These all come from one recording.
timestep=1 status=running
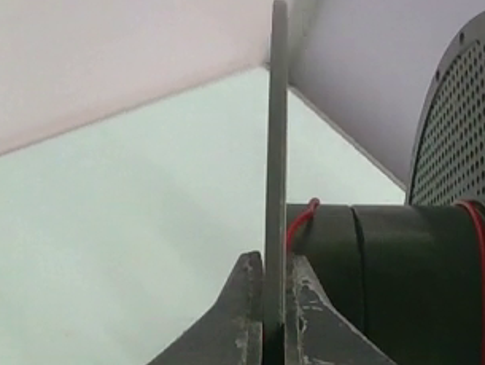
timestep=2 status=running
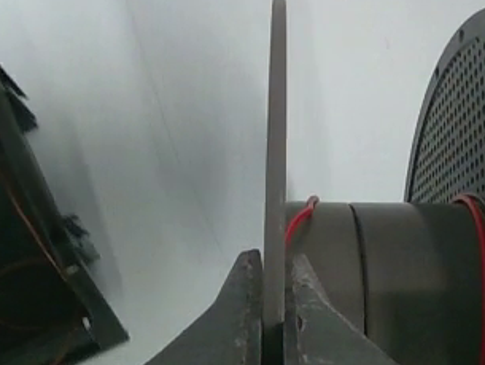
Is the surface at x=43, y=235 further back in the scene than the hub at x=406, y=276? yes
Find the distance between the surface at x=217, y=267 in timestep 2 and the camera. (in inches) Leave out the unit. 14.8
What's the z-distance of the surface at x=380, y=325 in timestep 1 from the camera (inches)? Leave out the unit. 6.8
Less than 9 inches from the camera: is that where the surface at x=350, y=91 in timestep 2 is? no
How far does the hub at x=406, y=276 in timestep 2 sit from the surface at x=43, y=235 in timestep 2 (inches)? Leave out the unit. 7.4
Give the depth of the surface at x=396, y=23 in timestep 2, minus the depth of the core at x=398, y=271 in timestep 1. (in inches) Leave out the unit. 9.5
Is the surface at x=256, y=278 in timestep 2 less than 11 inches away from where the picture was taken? yes
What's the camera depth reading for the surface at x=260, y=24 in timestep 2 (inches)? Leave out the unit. 16.3
